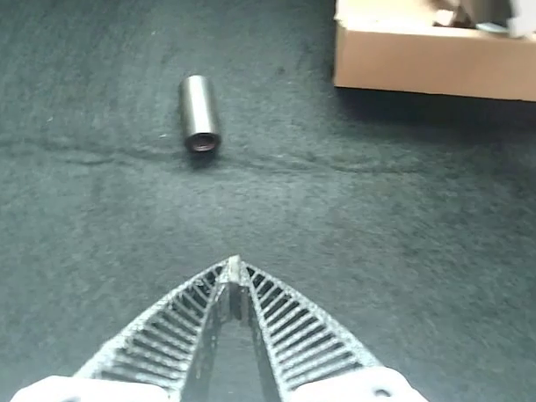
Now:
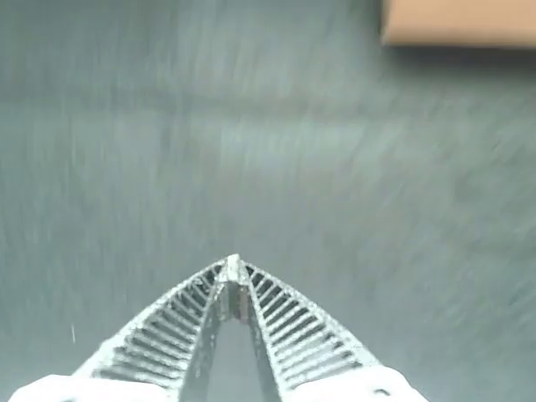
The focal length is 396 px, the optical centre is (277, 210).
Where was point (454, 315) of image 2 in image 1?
hidden
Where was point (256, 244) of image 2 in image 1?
hidden
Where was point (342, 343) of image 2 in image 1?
on the gripper
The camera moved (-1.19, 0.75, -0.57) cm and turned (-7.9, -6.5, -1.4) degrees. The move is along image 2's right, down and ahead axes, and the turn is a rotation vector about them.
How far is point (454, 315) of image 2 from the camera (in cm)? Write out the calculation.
In image 1: hidden, so can't triangulate
Depth by eye ≈ 15.9 cm
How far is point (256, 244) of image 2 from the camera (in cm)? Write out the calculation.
In image 1: hidden, so can't triangulate
Depth by eye ≈ 17.2 cm
